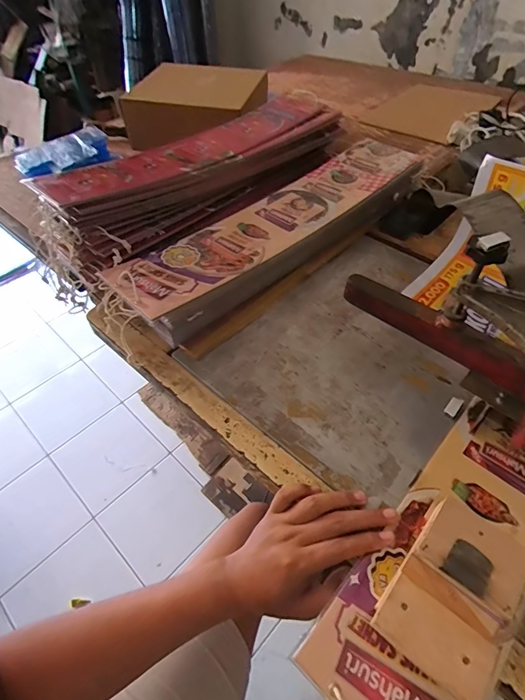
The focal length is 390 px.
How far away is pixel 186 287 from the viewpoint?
19.54 inches

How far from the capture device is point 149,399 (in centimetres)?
154.2

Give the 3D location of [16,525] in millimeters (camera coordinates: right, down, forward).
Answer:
(-791, 562, 1268)

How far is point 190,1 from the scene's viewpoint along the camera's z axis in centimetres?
182.6

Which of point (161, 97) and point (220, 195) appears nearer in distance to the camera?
point (220, 195)

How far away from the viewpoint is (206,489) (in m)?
1.32

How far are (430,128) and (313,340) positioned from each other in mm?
804

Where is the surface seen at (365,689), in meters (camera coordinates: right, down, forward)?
(0.077, 0.254, 0.295)

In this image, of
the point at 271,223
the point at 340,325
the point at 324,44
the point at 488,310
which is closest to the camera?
the point at 488,310

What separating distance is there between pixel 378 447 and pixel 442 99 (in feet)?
3.54

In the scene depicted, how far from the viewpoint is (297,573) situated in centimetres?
35.6

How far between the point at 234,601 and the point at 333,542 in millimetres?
119

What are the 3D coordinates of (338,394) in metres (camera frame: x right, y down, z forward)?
(0.091, 0.053, 0.471)

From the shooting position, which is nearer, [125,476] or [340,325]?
[340,325]

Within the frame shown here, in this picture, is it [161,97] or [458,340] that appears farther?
[161,97]

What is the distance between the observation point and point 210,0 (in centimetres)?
175.8

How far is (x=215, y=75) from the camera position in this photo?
1045mm

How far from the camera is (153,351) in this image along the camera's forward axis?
0.52 meters

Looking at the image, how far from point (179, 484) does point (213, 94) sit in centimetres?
118.1

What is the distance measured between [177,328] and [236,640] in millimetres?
446

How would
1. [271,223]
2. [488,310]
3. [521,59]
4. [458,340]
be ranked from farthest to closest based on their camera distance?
[521,59] → [271,223] → [458,340] → [488,310]

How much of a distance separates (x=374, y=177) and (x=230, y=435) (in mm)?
516

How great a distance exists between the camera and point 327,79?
1.23m
